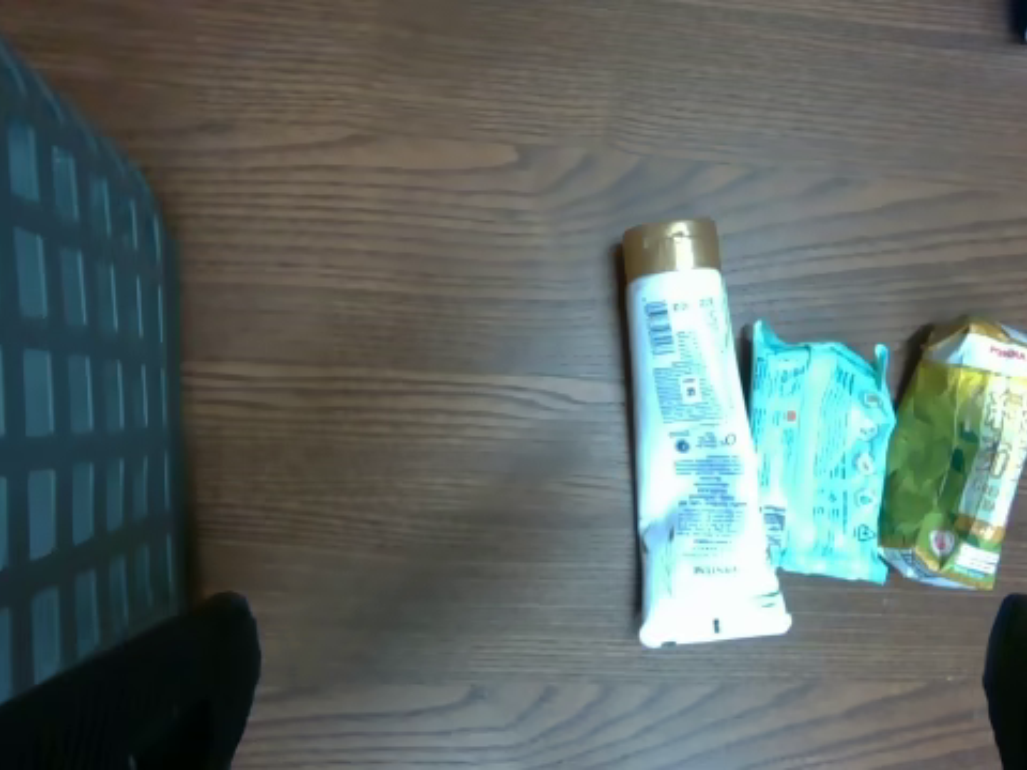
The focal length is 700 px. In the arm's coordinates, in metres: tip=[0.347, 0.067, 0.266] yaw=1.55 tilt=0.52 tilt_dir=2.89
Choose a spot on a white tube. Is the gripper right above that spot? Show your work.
White tube: pixel (709, 584)
Spot straight below the gripper: (539, 477)
Gap right in the picture ≈ 0.082 m
Gap up in the picture ≈ -0.050 m
Picture right, in the arm's axes = (cos(yaw), sin(yaw)) = (cos(1.55), sin(1.55)) = (0.021, 1.000)
Picture up, in the arm's axes = (-sin(yaw), cos(yaw)) = (-1.000, 0.021)
Move = gap right · picture right + gap up · picture up = 0.082 · (0.021, 1.000) + (-0.050) · (-1.000, 0.021) = (0.052, 0.081) m
Target = tip + move = (0.347, 0.067) + (0.052, 0.081) = (0.399, 0.148) m
Length of the move = √(0.052² + 0.081²) = 0.096 m
Lined up (within 0.02 m)? 0.096 ≥ 0.02, so no
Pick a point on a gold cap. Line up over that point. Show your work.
Gold cap: pixel (666, 247)
Spot straight below the gripper: (539, 477)
Gap right in the picture ≈ 0.057 m
Gap up in the picture ≈ 0.113 m
Picture right, in the arm's axes = (cos(yaw), sin(yaw)) = (cos(1.55), sin(1.55)) = (0.021, 1.000)
Picture up, in the arm's axes = (-sin(yaw), cos(yaw)) = (-1.000, 0.021)
Move = gap right · picture right + gap up · picture up = 0.057 · (0.021, 1.000) + 0.113 · (-1.000, 0.021) = (-0.112, 0.059) m
Target = tip + move = (0.347, 0.067) + (-0.112, 0.059) = (0.235, 0.126) m
Length of the move = √((-0.112)² + 0.059²) = 0.127 m
Lined up to begin with (within 0.02 m)? 0.127 ≥ 0.02, so no
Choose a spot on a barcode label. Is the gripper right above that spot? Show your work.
Barcode label: pixel (657, 311)
Spot straight below the gripper: (539, 477)
Gap right in the picture ≈ 0.053 m
Gap up in the picture ≈ 0.082 m
Picture right, in the arm's axes = (cos(yaw), sin(yaw)) = (cos(1.55), sin(1.55)) = (0.021, 1.000)
Picture up, in the arm's axes = (-sin(yaw), cos(yaw)) = (-1.000, 0.021)
Move = gap right · picture right + gap up · picture up = 0.053 · (0.021, 1.000) + 0.082 · (-1.000, 0.021) = (-0.081, 0.055) m
Target = tip + move = (0.347, 0.067) + (-0.081, 0.055) = (0.266, 0.122) m
Length of the move = √((-0.081)² + 0.055²) = 0.098 m
Lined up (within 0.02 m)? 0.098 ≥ 0.02, so no
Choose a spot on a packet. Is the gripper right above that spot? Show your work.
Packet: pixel (985, 371)
Spot straight below the gripper: (539, 477)
Gap right in the picture ≈ 0.216 m
Gap up in the picture ≈ 0.057 m
Picture right, in the arm's axes = (cos(yaw), sin(yaw)) = (cos(1.55), sin(1.55)) = (0.021, 1.000)
Picture up, in the arm's axes = (-sin(yaw), cos(yaw)) = (-1.000, 0.021)
Move = gap right · picture right + gap up · picture up = 0.216 · (0.021, 1.000) + 0.057 · (-1.000, 0.021) = (-0.052, 0.217) m
Target = tip + move = (0.347, 0.067) + (-0.052, 0.217) = (0.295, 0.284) m
Length of the move = √((-0.052)² + 0.217²) = 0.223 m
Lined up (within 0.02 m)? 0.223 ≥ 0.02, so no
